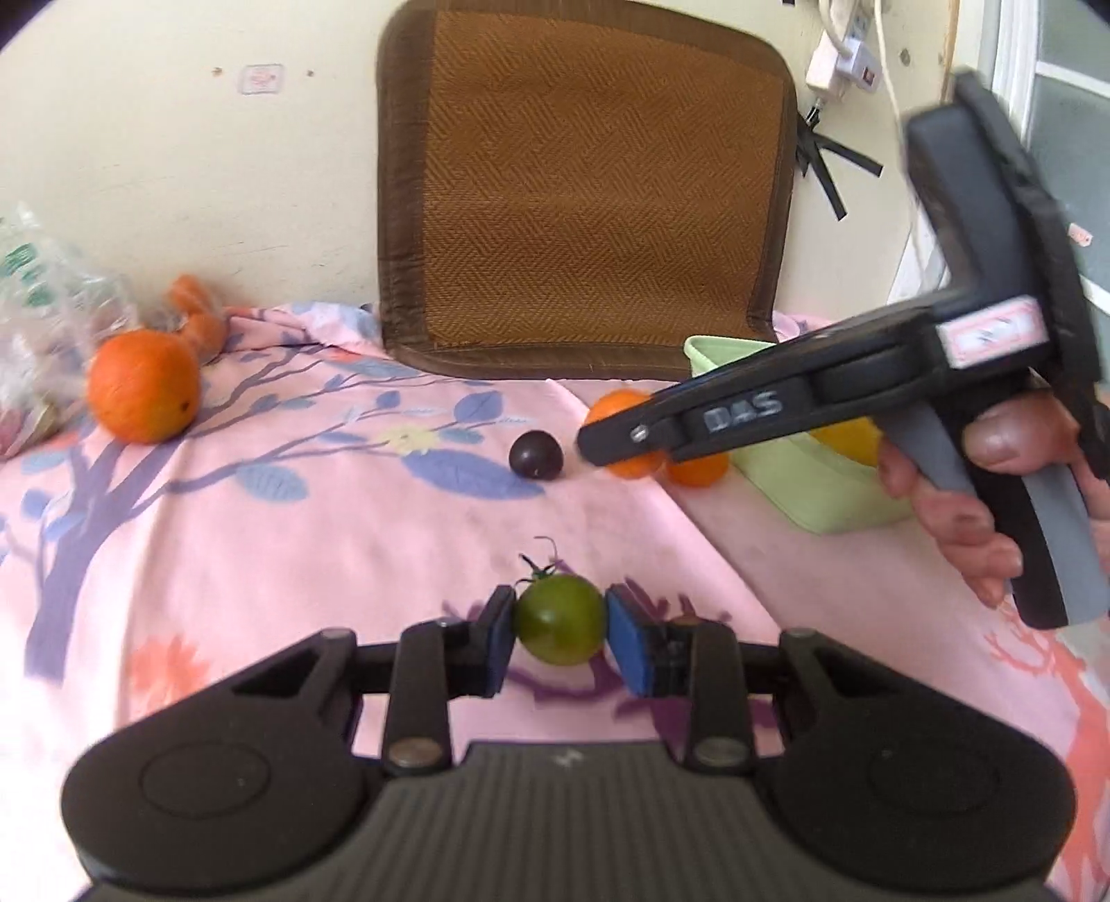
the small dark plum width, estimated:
1.1in
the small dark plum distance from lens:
9.9in
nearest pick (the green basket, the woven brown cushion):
The green basket
